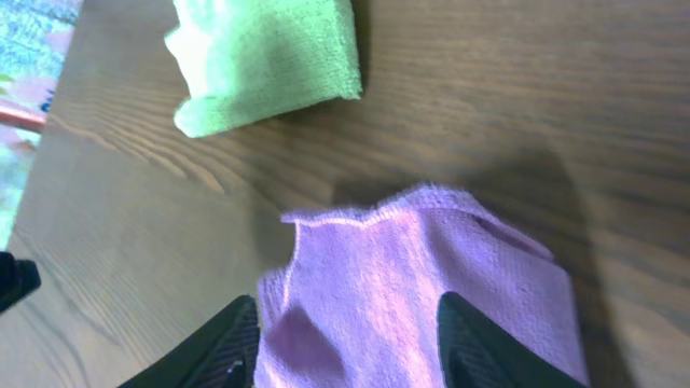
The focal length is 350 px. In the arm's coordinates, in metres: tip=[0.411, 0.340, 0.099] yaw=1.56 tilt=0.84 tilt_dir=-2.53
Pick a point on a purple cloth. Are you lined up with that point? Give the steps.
Purple cloth: at (421, 247)
Where the gripper would land, going straight down: (423, 304)
Error right in the image ≈ 0.002 m
Error up in the image ≈ 0.023 m
Image right, in the arm's axes = (cos(yaw), sin(yaw)) = (cos(1.56), sin(1.56)) = (0.011, 1.000)
Image up, in the arm's axes = (-sin(yaw), cos(yaw)) = (-1.000, 0.011)
Move = error right × image right + error up × image up = 0.002 × (0.011, 1.000) + 0.023 × (-1.000, 0.011) = (-0.023, 0.002) m
Goal = tip + move = (0.411, 0.340) + (-0.023, 0.002) = (0.388, 0.342) m
Distance to move = √((-0.023)² + 0.002²) = 0.023 m
Lined up (within 0.02 m)? 0.023 ≥ 0.02, so no
